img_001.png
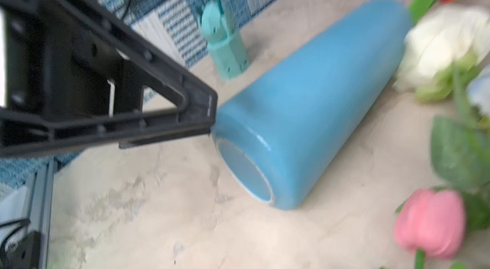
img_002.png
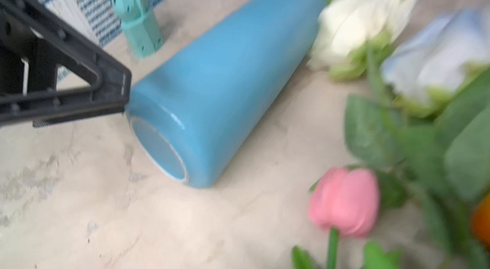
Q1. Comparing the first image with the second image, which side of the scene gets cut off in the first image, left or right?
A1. right

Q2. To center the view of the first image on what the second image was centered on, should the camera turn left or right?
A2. right

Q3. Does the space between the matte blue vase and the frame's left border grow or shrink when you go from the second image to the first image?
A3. grow

